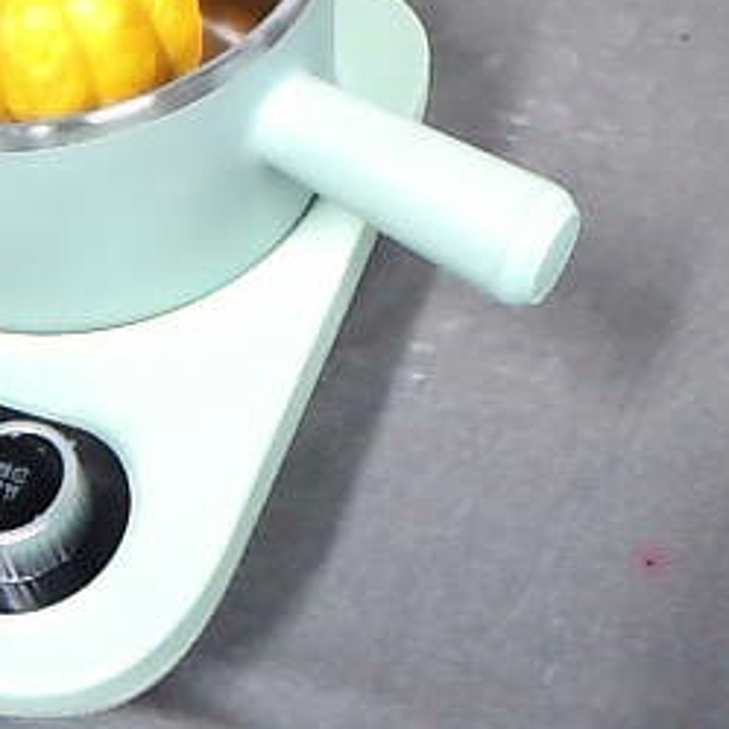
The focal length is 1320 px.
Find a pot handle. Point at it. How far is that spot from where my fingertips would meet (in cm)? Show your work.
Where the fingertips would meet: pixel (423, 529), depth ≈ 12.3 cm
Pot handle: pixel (496, 223), depth ≈ 30.8 cm
Ahead = object depth - fingertip depth = 30.8 - 12.3 = 18.5 cm
Right of the fingertips ≈ 1.9 cm
Down from the fingertips ≈ -2.7 cm
Distance = sqrt(ahead^2 + right^2 + down^2) = sqrt(18.5^2 + 1.9^2 + (-2.7)^2) = 18.8 cm
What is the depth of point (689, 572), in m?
0.383
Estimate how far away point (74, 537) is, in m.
0.319
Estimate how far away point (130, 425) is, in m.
0.347
